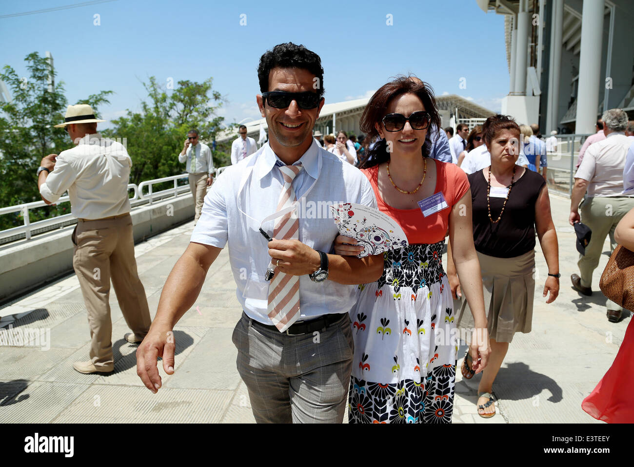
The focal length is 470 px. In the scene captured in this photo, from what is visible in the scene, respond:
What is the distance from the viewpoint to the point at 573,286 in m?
6.26

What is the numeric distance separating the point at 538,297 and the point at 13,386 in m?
5.77

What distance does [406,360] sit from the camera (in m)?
2.31

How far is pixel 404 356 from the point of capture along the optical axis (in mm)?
2309

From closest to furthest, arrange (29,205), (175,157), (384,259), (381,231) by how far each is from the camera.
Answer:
(381,231) → (384,259) → (29,205) → (175,157)

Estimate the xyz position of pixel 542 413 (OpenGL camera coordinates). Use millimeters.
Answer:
(1658, -1328, -3434)

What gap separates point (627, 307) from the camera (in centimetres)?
209

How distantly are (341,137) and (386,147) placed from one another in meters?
10.7

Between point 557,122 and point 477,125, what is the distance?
1109 inches

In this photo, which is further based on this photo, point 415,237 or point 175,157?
point 175,157

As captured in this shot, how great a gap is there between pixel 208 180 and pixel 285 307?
9512mm

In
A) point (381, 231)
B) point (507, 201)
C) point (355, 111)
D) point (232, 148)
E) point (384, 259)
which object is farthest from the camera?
point (355, 111)

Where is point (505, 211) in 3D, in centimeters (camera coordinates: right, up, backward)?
(138, 16, -342)

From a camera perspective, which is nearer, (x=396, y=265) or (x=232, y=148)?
(x=396, y=265)

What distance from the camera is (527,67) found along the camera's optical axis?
35156mm

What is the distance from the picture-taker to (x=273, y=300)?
6.27ft

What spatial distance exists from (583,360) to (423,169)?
292 cm

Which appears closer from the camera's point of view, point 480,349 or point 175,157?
point 480,349

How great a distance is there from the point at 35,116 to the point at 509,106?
29.7 metres

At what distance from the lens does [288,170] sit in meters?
1.95

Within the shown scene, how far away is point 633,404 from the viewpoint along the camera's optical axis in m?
2.17

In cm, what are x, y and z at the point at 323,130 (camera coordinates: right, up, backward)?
(59, 1001, -4544)

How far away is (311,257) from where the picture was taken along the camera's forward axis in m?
1.78
